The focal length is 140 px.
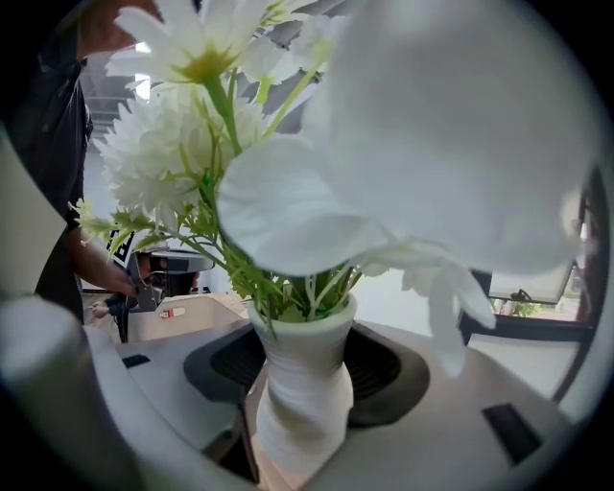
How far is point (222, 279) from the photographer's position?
1.99m

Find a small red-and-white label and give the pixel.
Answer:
(168, 313)

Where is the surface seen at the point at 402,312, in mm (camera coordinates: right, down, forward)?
(520, 348, 668)

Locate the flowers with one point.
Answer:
[191, 126]

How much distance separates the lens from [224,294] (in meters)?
0.99

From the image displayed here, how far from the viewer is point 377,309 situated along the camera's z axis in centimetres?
76.8

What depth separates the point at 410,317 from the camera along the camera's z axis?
25.02 inches

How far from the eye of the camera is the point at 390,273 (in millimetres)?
733

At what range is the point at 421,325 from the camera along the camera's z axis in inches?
23.15

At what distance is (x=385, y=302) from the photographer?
742 mm

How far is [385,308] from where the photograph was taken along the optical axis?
73.7 cm

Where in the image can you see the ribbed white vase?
[305,355]
